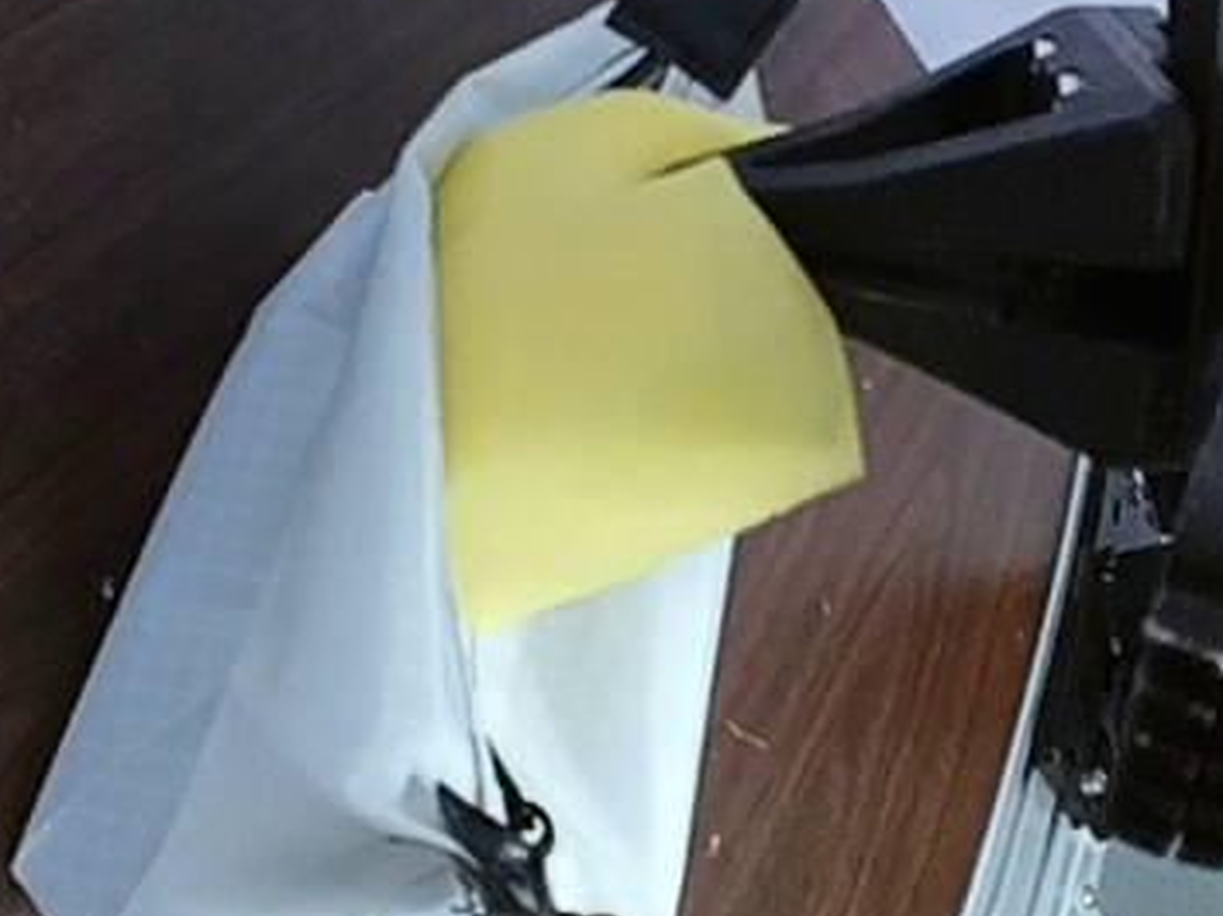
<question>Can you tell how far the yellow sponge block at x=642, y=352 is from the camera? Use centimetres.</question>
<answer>14.1cm</answer>
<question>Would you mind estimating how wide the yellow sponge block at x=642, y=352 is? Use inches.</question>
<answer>2.0in</answer>
